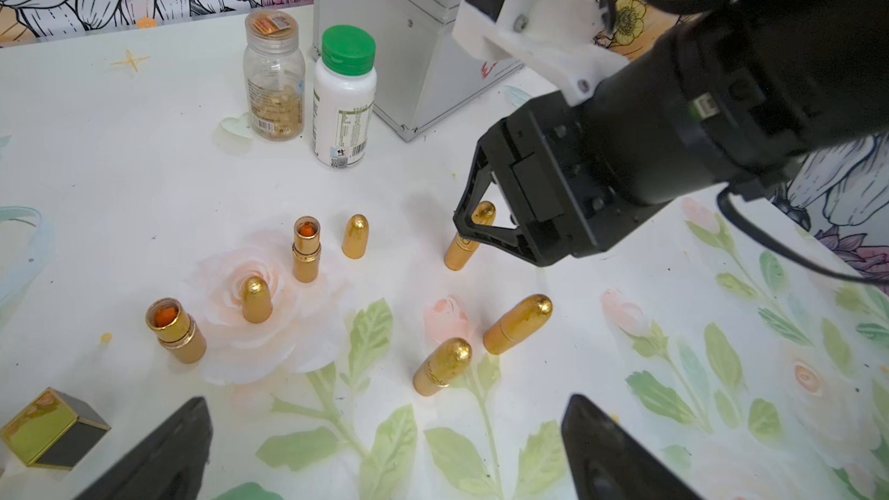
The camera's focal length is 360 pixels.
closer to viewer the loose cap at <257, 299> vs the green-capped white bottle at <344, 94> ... the loose cap
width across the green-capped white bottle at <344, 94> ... 4.8 centimeters
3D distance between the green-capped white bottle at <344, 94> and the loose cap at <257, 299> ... 15.4 centimeters
